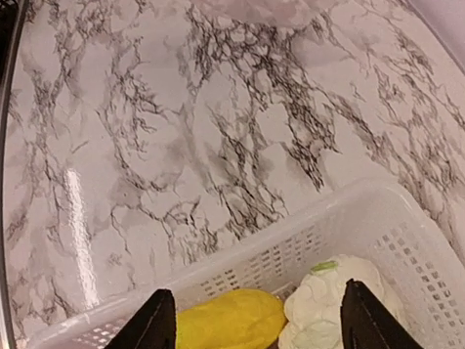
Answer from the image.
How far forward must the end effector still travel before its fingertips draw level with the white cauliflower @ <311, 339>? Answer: Still 68 millimeters.
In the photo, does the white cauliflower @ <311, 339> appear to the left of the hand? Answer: No
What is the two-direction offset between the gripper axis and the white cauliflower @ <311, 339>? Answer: Move 44 millimeters to the right and 148 millimeters down.
